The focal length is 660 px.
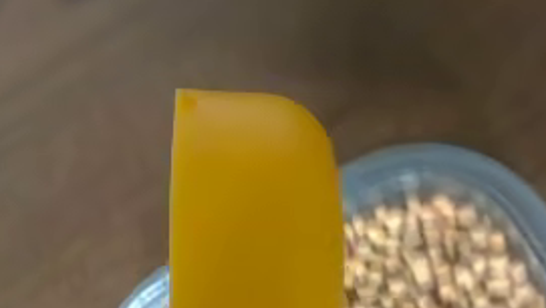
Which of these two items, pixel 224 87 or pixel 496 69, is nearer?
pixel 496 69

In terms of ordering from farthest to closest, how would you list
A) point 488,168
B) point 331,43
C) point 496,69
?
point 331,43
point 496,69
point 488,168

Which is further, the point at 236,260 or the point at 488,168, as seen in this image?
the point at 488,168

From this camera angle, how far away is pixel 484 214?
0.757 ft

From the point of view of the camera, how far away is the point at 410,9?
0.972ft

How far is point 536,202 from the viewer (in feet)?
0.654

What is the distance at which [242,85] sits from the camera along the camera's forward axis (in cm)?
31.2

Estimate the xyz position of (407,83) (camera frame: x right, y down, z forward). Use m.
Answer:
(0.054, -0.029, 0.290)

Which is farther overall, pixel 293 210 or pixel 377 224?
pixel 377 224

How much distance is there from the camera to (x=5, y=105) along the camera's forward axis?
35.2 centimetres

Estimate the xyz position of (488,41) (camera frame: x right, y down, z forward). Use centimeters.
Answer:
(8.4, -4.4, 28.5)

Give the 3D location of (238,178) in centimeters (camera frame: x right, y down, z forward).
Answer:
(-0.6, 0.4, 11.4)

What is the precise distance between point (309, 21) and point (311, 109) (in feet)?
0.136

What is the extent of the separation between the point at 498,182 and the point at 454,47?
0.099 metres

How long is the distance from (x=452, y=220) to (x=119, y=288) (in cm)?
16.0

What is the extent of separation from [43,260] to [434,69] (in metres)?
0.208

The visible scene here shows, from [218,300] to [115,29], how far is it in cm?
26.1

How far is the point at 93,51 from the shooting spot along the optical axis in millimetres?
341

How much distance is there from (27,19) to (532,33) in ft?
0.831

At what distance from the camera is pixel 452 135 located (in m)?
0.281

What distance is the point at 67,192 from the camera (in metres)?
0.329

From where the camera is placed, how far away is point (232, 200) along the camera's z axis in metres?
0.112

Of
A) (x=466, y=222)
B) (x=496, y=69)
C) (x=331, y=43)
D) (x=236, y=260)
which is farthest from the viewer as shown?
(x=331, y=43)
